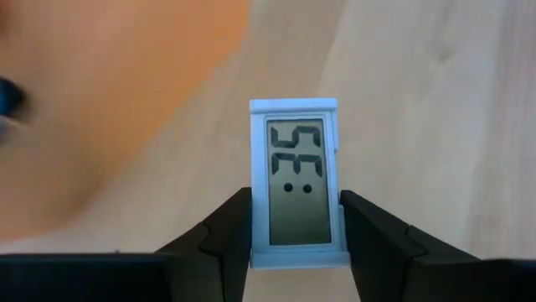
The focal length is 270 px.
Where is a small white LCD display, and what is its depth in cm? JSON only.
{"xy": [295, 181], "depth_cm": 10.3}
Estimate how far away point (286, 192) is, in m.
0.103
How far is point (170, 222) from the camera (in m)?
0.136
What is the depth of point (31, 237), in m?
0.135
